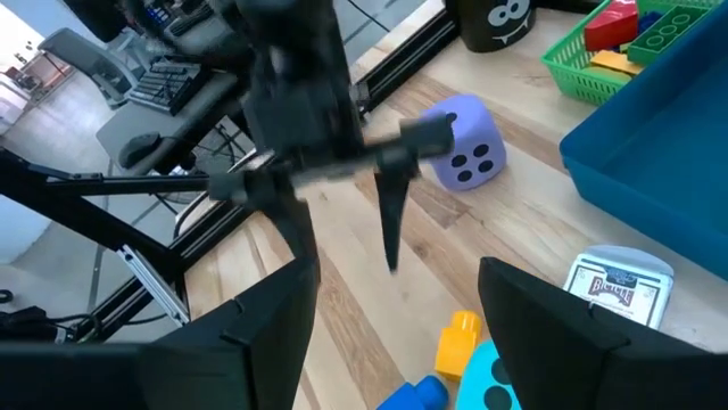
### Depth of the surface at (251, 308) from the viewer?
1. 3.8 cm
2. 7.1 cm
2

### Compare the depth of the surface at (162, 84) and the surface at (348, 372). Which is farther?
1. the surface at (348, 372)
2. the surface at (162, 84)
2

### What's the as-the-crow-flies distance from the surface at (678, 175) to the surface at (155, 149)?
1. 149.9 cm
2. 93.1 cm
2

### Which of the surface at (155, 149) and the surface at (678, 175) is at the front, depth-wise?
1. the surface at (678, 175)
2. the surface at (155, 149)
1

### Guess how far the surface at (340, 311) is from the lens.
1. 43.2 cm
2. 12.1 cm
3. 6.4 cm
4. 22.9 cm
1

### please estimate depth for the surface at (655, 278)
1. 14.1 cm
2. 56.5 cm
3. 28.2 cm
3

